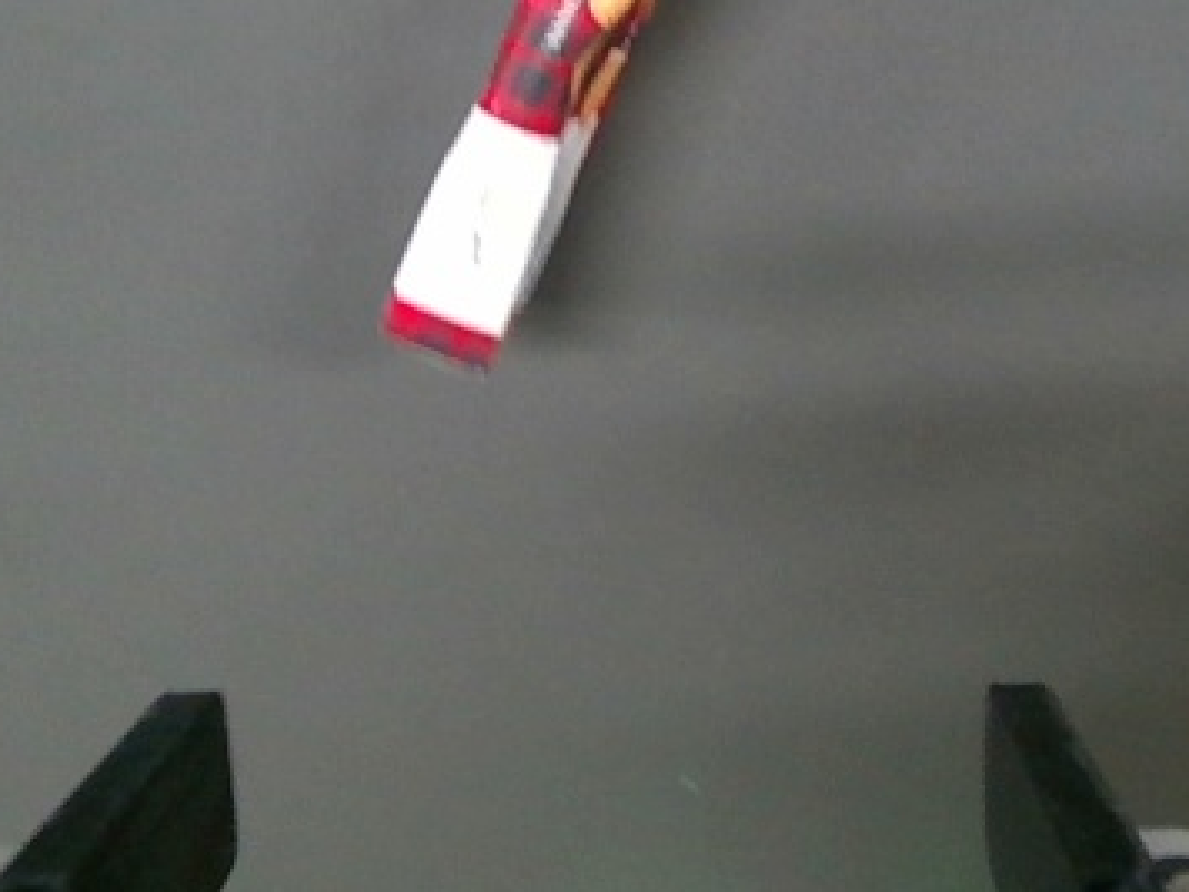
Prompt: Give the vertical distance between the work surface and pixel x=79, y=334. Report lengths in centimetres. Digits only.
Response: 0.0

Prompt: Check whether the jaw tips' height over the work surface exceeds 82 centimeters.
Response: No

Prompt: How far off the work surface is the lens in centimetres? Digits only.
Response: 52.9

